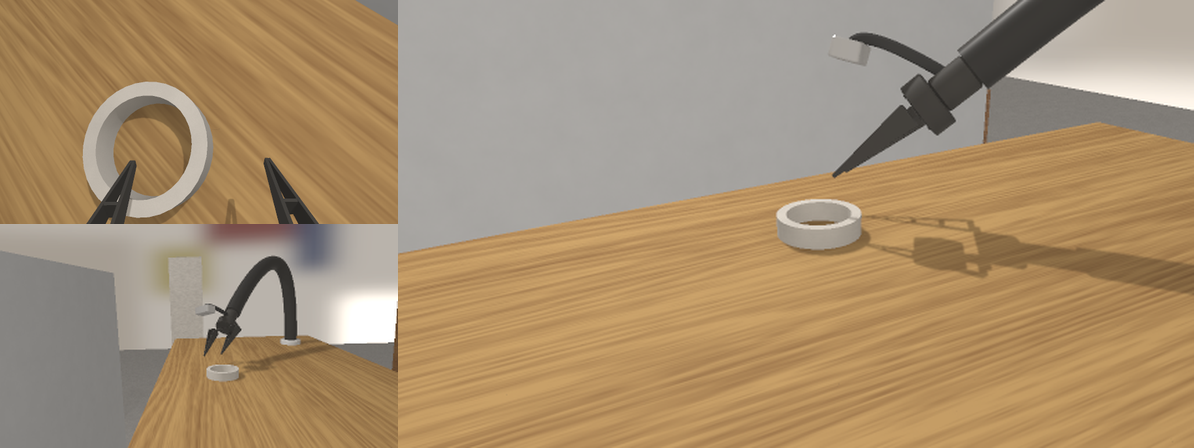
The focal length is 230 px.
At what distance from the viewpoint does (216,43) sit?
203mm

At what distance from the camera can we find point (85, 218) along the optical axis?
0.194m

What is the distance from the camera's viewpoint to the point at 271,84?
0.185 meters

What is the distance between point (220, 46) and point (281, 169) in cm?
11.1

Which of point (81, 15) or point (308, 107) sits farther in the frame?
point (81, 15)

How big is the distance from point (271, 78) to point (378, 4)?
0.541 metres

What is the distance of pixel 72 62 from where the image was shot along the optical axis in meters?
0.235

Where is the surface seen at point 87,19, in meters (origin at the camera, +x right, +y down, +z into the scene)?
(-0.116, -0.096, 0.243)

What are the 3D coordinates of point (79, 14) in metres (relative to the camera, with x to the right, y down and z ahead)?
(-0.126, -0.103, 0.247)

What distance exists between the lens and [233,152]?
0.180m

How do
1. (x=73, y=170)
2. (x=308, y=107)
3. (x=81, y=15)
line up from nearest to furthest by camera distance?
(x=308, y=107) < (x=73, y=170) < (x=81, y=15)

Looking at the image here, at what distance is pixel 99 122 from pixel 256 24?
0.502 feet

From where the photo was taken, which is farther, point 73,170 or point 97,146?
point 73,170

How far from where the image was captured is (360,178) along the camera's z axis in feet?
0.515

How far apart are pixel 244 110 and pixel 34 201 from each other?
20.0cm

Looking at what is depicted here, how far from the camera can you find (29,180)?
0.705 ft

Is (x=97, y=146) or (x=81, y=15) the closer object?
(x=97, y=146)

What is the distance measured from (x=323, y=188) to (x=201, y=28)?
0.160 metres

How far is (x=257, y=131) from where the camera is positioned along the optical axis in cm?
17.9

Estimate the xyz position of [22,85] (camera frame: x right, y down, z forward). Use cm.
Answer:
(-18.3, -2.7, 24.2)

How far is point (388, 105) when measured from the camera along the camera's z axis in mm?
163

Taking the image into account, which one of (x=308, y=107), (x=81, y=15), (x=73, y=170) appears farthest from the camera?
(x=81, y=15)

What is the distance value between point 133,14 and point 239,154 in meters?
0.168
